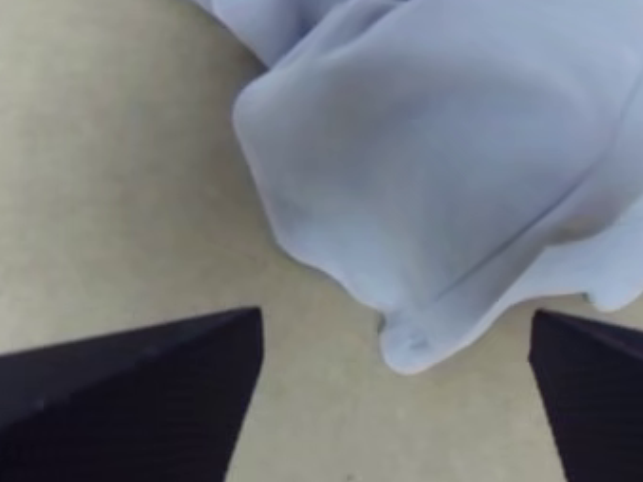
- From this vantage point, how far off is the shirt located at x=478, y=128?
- 126 millimetres
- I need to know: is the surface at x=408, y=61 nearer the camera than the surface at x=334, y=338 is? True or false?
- true
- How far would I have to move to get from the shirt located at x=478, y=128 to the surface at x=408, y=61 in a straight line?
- 19 millimetres
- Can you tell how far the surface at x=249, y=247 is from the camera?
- 168 millimetres
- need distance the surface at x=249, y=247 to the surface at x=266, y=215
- 10 millimetres
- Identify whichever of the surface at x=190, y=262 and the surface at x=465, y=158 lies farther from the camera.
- the surface at x=190, y=262
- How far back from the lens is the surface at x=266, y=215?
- 171 millimetres
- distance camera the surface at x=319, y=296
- 167 millimetres
